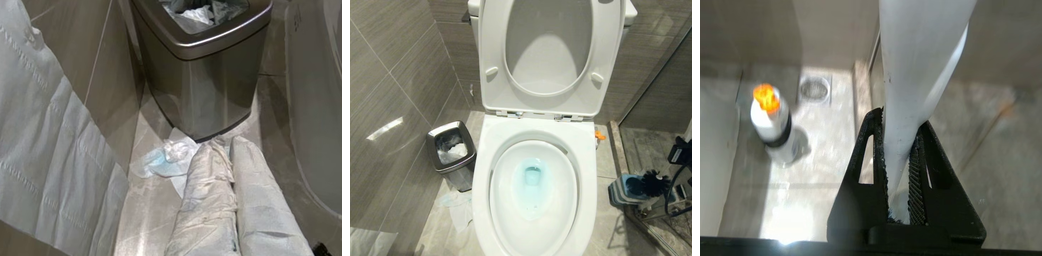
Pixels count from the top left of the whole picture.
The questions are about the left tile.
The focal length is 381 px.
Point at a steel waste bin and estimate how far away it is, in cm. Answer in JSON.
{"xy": [196, 74], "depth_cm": 62.5}
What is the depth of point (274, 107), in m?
0.863
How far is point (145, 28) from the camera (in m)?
0.642
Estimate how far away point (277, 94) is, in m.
0.878
